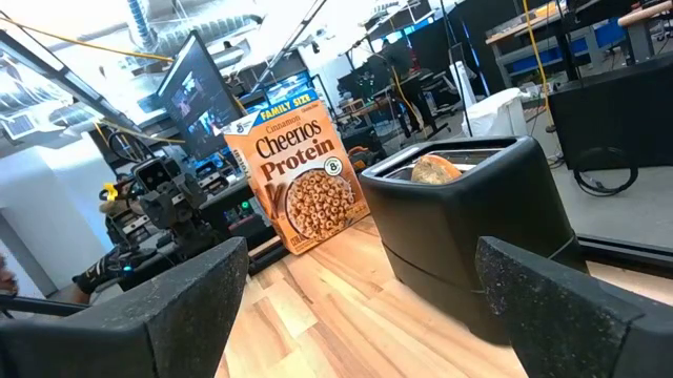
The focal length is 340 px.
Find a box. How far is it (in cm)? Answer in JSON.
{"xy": [284, 142], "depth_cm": 68.9}
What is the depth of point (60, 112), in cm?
481.9
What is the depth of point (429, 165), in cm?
34.5
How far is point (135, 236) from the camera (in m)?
0.581
